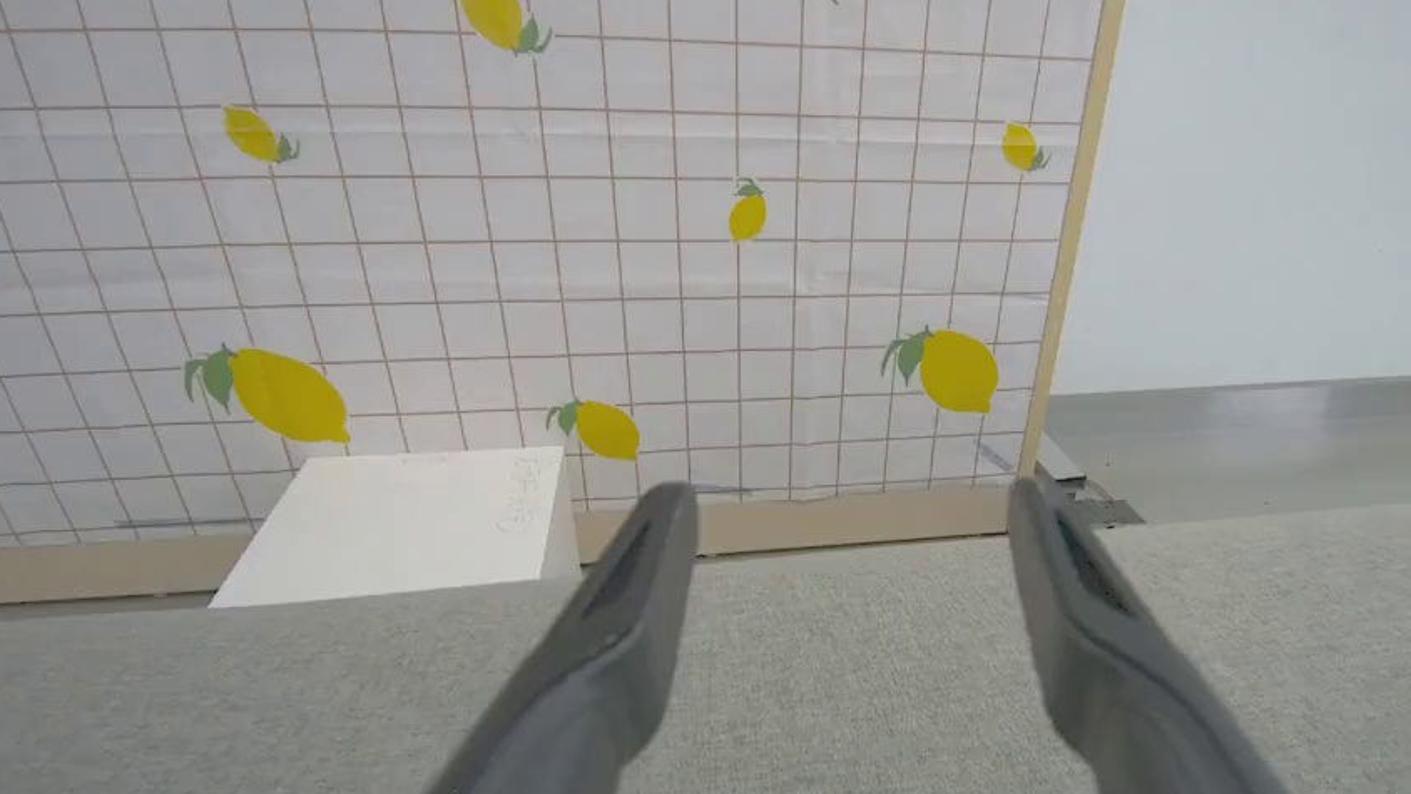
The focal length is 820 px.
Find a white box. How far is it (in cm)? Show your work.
Location: (397, 530)
Endpoints: (255, 535), (567, 508)
Size in pixels = √((567 - 255)² + (535 - 508)²) = 313 px
Real size ≈ 23.8 cm
Distance = focal length × real size / size in pixels = 820 × 23.8 / 313 = 62.4 cm
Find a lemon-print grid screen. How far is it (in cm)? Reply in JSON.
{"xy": [422, 179], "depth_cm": 62.5}
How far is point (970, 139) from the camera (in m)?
0.691
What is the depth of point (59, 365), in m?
0.641
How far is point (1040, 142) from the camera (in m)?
0.704
